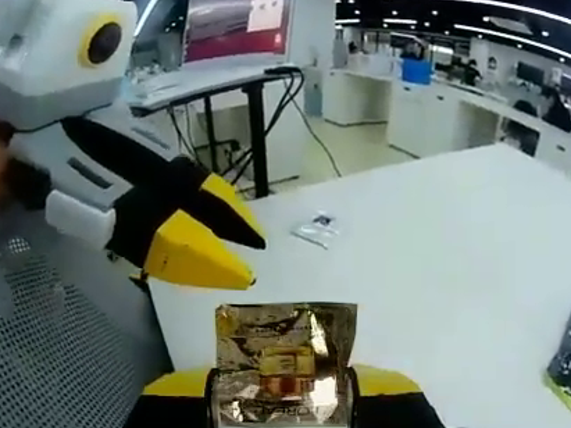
Distance from the surface at [436, 121] to the white table at [488, 274]?
Answer:
262 centimeters
The white table at [488, 274] — depth?
Answer:
29 centimeters
Between the surface at [381, 393] and the surface at [471, 227], what's the distance?
Answer:
38 centimeters
Checking: how far is the surface at [286, 70] from my camera right now?
Answer:
40 centimeters
